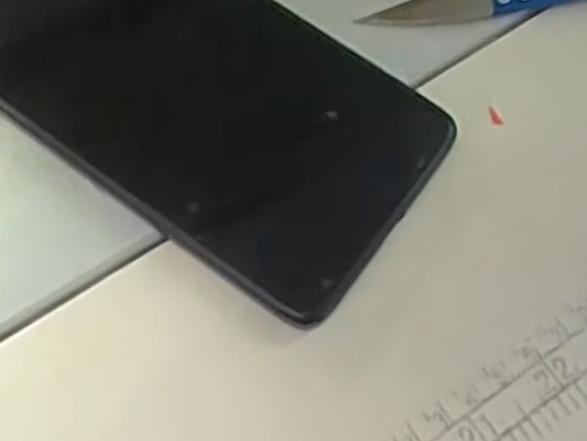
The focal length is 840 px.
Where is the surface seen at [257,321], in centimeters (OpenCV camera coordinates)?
(-1.0, 2.7, 23.0)

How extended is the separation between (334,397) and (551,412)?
0.189 ft

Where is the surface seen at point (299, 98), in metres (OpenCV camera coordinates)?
(0.002, -0.035, 0.242)

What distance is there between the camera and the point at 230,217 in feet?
0.765

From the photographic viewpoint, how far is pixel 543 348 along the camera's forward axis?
231mm

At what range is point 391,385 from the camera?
0.229m

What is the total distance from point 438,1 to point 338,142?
64 mm

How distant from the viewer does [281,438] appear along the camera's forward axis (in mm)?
222

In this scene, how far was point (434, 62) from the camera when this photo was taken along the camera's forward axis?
0.856 feet

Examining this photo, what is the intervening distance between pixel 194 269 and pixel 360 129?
6.2 cm

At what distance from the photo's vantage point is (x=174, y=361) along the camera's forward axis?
0.227 m

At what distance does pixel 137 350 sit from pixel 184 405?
20mm

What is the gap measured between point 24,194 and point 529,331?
0.489ft

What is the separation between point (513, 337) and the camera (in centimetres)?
23.3

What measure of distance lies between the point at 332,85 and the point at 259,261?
0.057 m

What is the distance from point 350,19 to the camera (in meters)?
0.264

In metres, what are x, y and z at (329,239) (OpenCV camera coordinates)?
(0.010, 0.005, 0.230)

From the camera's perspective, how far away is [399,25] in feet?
0.866
